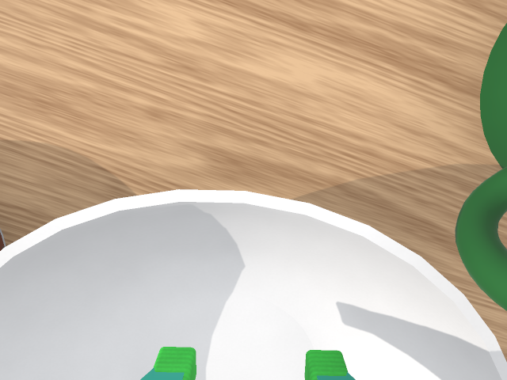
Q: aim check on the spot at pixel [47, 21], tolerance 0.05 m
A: No.
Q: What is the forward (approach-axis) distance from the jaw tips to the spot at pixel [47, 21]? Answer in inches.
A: About 1.5 in.
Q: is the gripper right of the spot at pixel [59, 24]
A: Yes.
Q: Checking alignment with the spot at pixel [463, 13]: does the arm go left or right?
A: Easy: right.
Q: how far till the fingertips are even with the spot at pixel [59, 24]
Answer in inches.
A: Something like 1.5 in.
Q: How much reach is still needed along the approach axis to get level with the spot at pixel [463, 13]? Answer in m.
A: That'd be 0.037 m.
